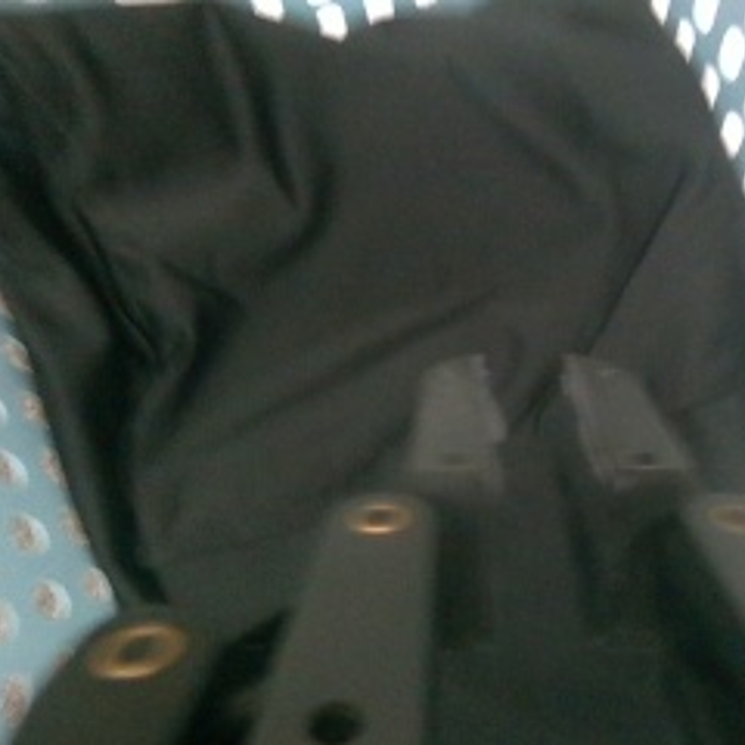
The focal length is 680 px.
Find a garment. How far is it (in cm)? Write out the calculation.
Location: (271, 212)
Edge pixels: (27, 339), (744, 205)
Size in pixels = √((744 - 27)² + (339 - 205)²) = 729 px
True size ≈ 19.6 cm
Depth = focal length × true size / size in pixels = 680 × 19.6 / 729 = 18.3 cm
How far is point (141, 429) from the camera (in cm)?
17.7
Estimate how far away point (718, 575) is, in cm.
6.2
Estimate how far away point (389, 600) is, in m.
0.060
